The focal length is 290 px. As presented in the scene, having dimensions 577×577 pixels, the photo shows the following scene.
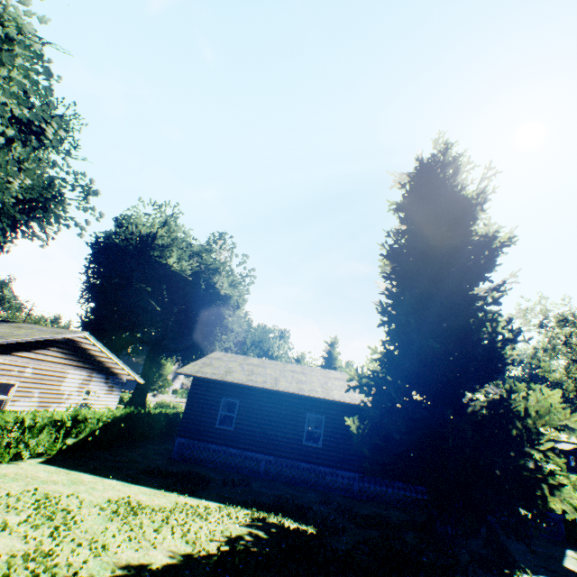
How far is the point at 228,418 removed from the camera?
25.8m

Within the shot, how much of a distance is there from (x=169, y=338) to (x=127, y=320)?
11.5 metres

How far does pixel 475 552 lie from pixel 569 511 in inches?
141

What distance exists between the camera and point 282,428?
1623 cm

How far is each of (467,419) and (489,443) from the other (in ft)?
5.89

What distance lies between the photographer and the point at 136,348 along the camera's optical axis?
37.5m

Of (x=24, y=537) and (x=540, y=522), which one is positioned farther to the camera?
(x=540, y=522)

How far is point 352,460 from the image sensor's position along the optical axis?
15.5 m

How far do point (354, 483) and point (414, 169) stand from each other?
60.0 feet

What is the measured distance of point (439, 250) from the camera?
1432 cm

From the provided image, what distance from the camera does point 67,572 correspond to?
594 cm

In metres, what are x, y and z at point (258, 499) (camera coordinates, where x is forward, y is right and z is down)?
(12.12, -1.27, 8.88)

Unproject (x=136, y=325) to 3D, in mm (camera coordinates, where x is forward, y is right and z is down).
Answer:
(32656, -17196, 4133)

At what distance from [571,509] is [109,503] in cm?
1507

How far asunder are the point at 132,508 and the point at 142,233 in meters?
26.1

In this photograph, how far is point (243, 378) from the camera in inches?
667

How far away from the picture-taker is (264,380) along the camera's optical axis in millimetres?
17000

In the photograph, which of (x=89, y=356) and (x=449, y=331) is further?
(x=89, y=356)

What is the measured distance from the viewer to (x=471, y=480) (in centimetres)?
1158

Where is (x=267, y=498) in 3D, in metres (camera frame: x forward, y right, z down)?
(12.53, -0.92, 9.10)

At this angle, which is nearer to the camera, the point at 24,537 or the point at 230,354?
the point at 24,537

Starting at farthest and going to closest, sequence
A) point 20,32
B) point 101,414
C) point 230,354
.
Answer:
point 230,354 → point 101,414 → point 20,32

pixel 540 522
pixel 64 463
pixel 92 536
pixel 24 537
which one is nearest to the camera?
pixel 24 537
